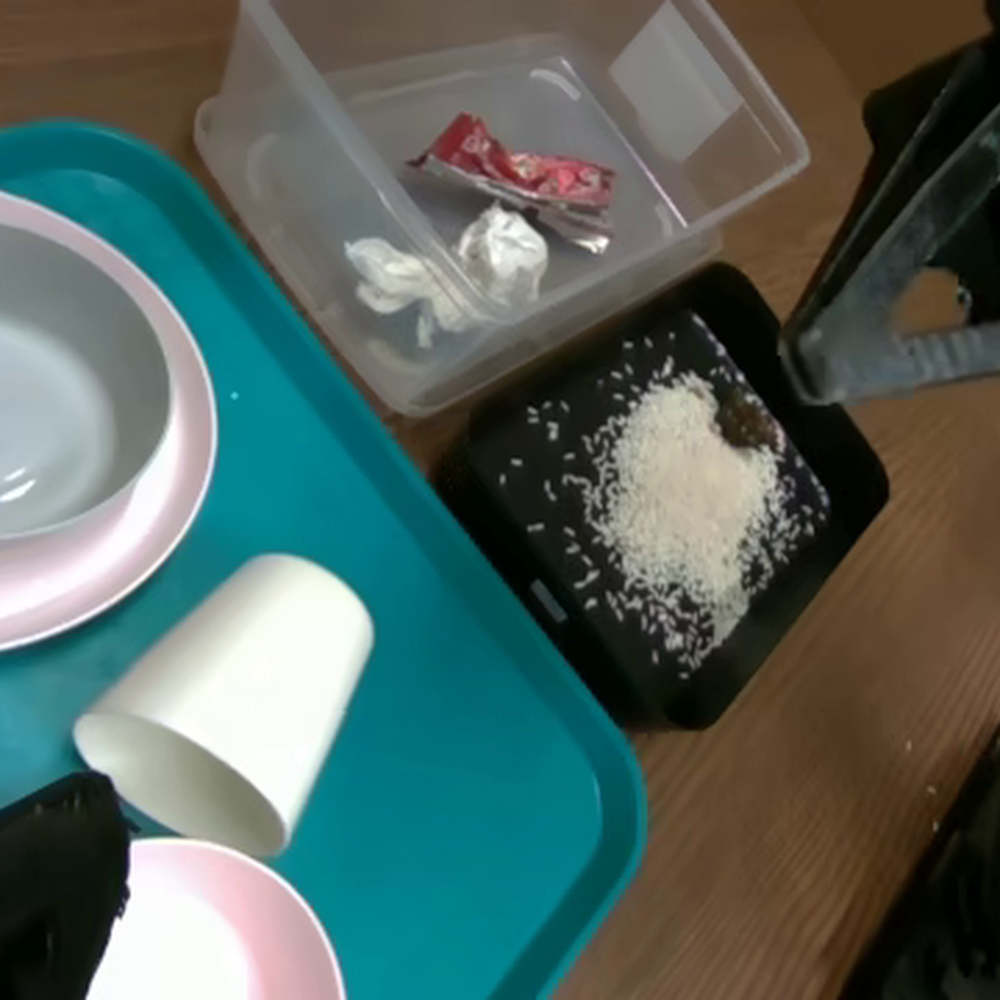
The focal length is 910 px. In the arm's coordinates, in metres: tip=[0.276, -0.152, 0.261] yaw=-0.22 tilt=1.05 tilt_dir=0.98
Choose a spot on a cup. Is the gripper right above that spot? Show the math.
Cup: pixel (240, 693)
Going straight down, the gripper lands at: (122, 921)
Offset right in the picture ~ 0.010 m
Offset up in the picture ~ 0.062 m
Picture right, in the arm's axes = (cos(yaw), sin(yaw)) = (cos(-0.22), sin(-0.22)) = (0.976, -0.218)
Picture up, in the arm's axes = (-sin(yaw), cos(yaw)) = (0.218, 0.976)
Move = offset right * picture right + offset up * picture up = 0.010 * (0.976, -0.218) + 0.062 * (0.218, 0.976) = (0.023, 0.058) m
New position = tip + move = (0.276, -0.152) + (0.023, 0.058) = (0.299, -0.094) m
Length of the move = sqrt(0.023**2 + 0.058**2) = 0.062 m
Lined up (within 0.02 m)? 0.062 >= 0.02, so no
